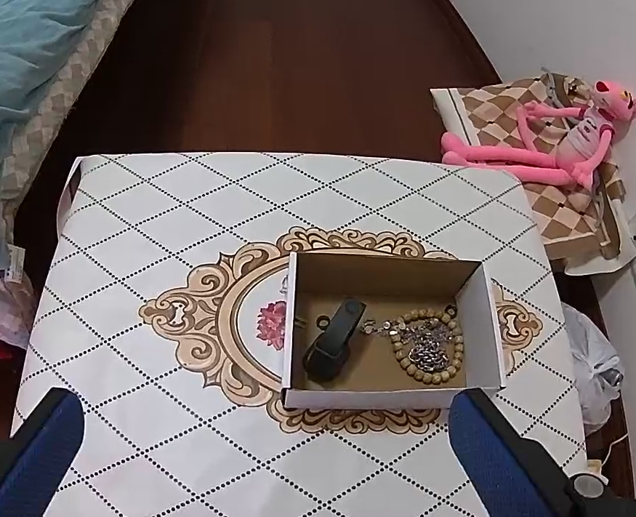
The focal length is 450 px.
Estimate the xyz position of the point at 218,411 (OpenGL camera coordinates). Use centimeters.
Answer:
(-8.6, -13.7, -37.4)

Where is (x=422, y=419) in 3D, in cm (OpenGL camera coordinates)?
(10.0, -14.7, -38.8)

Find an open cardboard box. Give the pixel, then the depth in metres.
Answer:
(387, 331), 0.429 metres

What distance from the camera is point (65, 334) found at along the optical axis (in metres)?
0.392

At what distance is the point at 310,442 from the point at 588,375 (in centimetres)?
61.8

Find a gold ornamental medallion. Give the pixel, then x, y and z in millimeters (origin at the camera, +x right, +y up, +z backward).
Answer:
(210, 310), at (-105, -51, -426)

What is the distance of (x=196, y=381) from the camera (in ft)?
1.271

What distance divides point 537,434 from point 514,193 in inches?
12.08

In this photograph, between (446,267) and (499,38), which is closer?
(446,267)

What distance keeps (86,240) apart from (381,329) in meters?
0.333

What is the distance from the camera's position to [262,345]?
0.412 metres

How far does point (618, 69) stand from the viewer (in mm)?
761

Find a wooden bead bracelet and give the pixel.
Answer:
[427,348]

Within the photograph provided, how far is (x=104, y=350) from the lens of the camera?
15.35 inches

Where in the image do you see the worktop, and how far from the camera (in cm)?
[231,501], 33.4 cm

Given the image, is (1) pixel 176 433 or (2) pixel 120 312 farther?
(2) pixel 120 312

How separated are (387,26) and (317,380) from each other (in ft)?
5.265

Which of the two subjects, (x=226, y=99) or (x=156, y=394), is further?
(x=226, y=99)

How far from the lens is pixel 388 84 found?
54.28 inches

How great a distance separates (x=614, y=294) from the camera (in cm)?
84.1

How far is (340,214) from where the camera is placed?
19.65 inches
